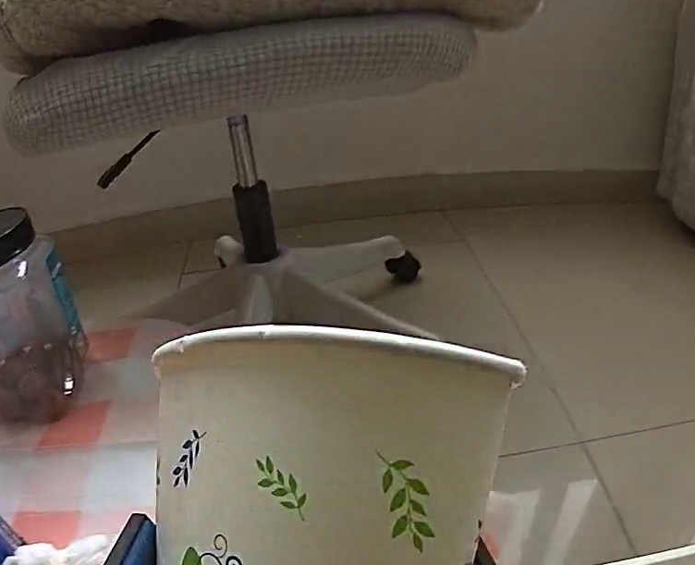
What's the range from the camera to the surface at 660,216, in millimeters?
About 1292 mm
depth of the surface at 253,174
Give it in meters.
About 0.771 m
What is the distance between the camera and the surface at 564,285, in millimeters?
About 1040 mm
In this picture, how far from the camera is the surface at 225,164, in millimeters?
About 1257 mm
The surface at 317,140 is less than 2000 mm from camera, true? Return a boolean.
True
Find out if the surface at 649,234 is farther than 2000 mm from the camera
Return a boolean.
False
